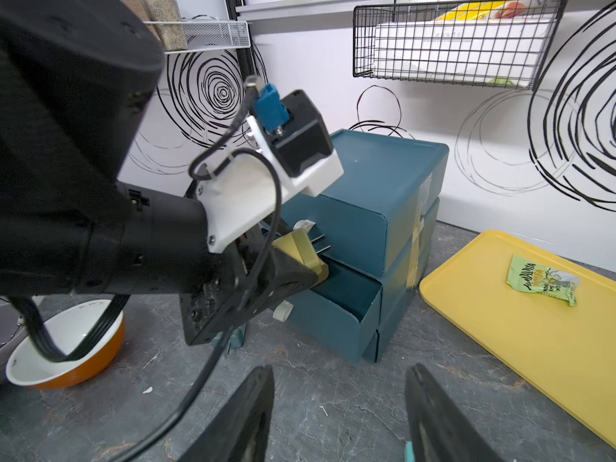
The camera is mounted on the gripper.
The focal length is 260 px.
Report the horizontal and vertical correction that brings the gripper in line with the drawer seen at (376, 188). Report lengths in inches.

Right by 1.5 inches; up by 0.2 inches.

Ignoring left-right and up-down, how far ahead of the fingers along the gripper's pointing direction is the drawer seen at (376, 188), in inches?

7.8 inches.

